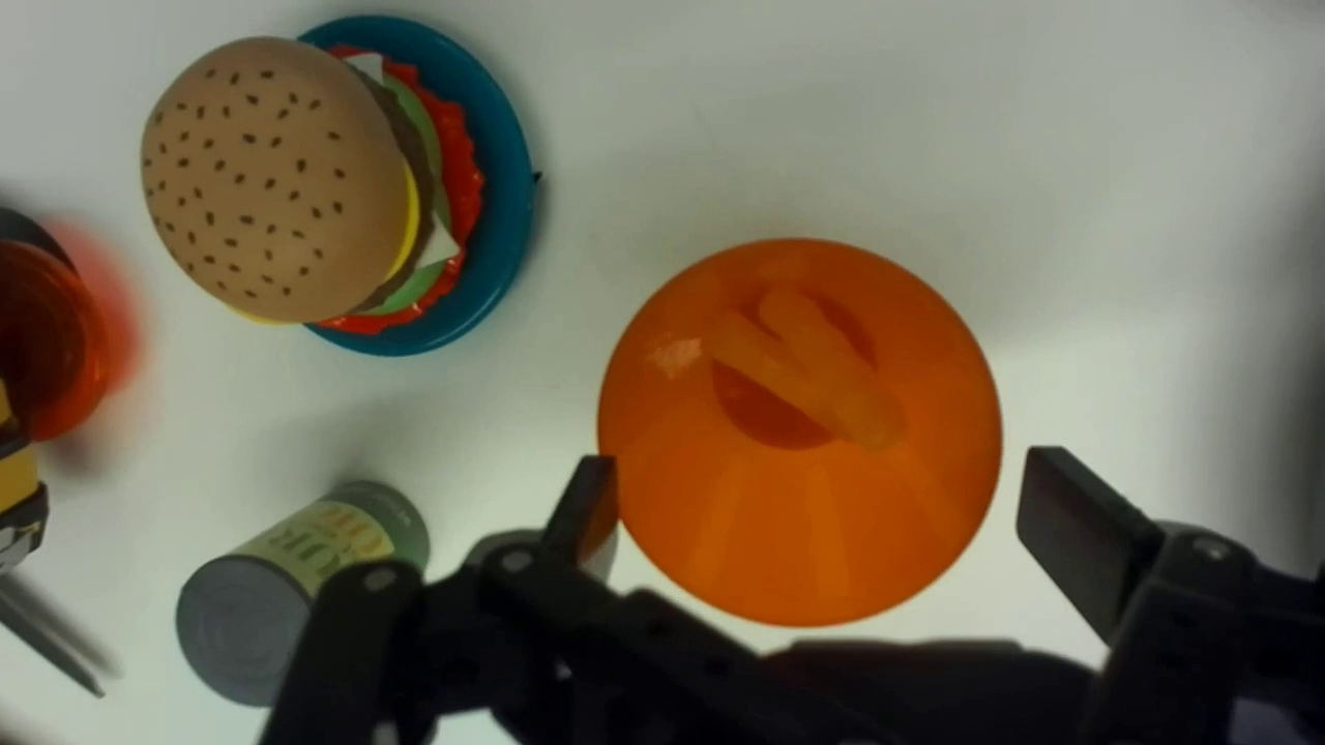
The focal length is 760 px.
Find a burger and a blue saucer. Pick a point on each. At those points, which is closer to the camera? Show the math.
Burger: pixel (315, 179), depth ≈ 17.2 cm
Blue saucer: pixel (452, 76), depth ≈ 21.5 cm
Depths: 17.2 < 21.5
Closer to the camera: burger
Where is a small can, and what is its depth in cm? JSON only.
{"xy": [245, 596], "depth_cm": 20.0}
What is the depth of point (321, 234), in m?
0.17
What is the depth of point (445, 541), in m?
0.26
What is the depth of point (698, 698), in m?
0.08
